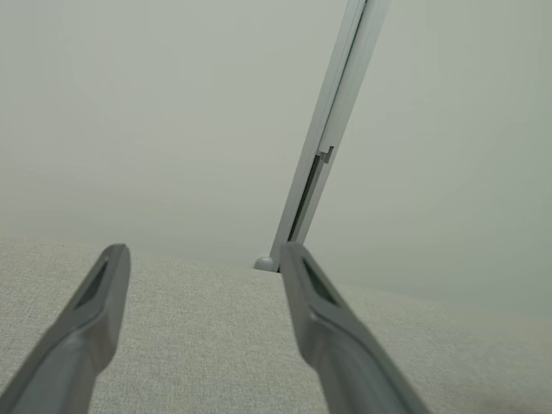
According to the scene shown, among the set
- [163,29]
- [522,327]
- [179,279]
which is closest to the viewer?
[179,279]

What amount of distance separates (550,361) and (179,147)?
2.031 ft

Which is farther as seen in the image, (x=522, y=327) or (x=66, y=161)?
(x=66, y=161)

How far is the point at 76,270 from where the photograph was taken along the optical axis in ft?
1.171

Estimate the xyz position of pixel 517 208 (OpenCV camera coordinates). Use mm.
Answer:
(513, 5, 890)

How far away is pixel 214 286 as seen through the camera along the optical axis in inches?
15.81

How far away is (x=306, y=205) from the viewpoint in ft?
2.634

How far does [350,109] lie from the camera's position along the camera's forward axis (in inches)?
29.50

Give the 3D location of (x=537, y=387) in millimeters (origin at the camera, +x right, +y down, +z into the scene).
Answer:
(256, 178, 395)

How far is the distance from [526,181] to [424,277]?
287 millimetres

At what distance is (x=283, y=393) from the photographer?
0.905ft

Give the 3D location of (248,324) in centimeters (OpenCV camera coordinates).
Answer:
(-2.6, 11.0, 34.9)

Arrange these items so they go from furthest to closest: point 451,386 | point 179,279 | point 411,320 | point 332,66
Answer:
point 332,66 > point 411,320 > point 179,279 > point 451,386

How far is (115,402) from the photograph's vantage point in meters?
0.222

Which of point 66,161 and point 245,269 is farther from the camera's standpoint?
point 66,161

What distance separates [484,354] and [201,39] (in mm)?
610

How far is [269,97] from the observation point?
71.0 centimetres

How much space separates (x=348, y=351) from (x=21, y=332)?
11.12 inches

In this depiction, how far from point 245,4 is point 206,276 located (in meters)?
0.482

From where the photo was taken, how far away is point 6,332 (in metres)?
0.248

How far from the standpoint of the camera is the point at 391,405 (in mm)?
62

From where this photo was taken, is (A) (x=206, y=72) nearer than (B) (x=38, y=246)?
No

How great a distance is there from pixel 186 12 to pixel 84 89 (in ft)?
0.723
